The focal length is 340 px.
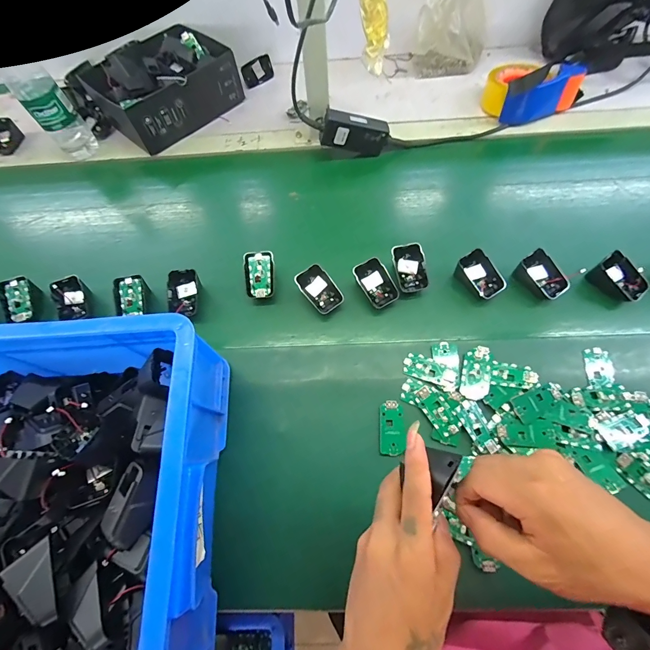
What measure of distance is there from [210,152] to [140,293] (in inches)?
12.94

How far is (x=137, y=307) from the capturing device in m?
0.494

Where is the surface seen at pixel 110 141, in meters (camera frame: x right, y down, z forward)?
(-0.439, -0.375, 0.688)

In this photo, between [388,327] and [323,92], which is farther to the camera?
[323,92]

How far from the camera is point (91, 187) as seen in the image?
2.278 ft

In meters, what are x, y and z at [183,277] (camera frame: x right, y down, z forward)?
(-0.209, -0.070, 0.498)

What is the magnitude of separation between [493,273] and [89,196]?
2.556ft

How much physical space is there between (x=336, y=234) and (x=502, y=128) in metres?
0.373

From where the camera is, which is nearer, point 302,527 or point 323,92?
point 302,527

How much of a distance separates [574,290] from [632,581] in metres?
0.399

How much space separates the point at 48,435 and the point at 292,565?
312 millimetres

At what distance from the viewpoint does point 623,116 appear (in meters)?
0.661

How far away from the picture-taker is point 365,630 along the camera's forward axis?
227 mm

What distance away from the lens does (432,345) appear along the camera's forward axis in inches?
18.06

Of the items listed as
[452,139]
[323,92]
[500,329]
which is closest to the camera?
[500,329]

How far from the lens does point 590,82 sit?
65.3 cm

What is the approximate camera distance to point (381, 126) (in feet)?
1.910

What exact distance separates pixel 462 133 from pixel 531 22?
1.906 feet

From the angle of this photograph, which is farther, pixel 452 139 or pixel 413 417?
pixel 452 139

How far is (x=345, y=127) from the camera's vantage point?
567 mm

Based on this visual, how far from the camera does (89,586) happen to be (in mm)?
278

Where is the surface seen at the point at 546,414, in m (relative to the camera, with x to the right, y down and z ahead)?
(0.269, 0.109, 0.408)

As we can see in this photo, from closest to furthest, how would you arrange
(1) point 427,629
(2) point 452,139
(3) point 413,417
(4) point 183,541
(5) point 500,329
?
(1) point 427,629, (4) point 183,541, (3) point 413,417, (5) point 500,329, (2) point 452,139
